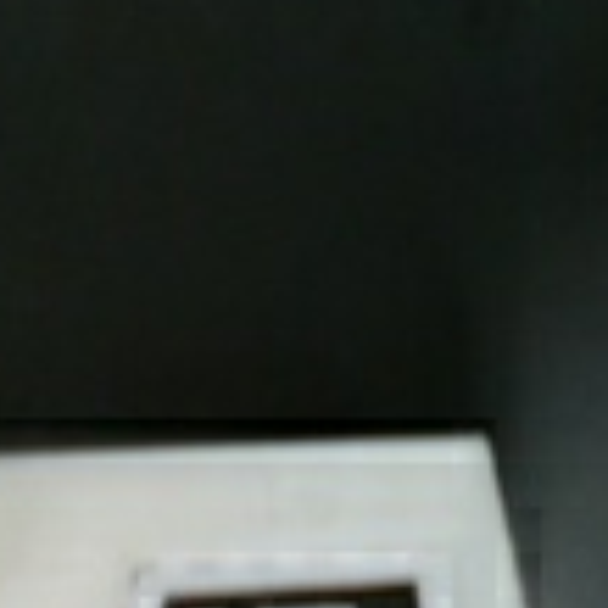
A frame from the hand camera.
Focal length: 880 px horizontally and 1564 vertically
The distance from the camera to the surface at [86, 382] is 9 cm.
From the viewpoint of this photo, the surface at [92, 119] is 9 cm away.
The straight-line distance between the surface at [86, 382] and the surface at [47, 80] is 2 cm.
As far as I can tell, the surface at [515, 170] is 9 cm from the camera.
The distance from the camera to the surface at [454, 131] comes out to 9 cm.
The surface at [142, 30] is at a depth of 9 cm.
The depth at the surface at [499, 225] is 9 cm.
The distance from the camera to the surface at [47, 80] is 9 cm.
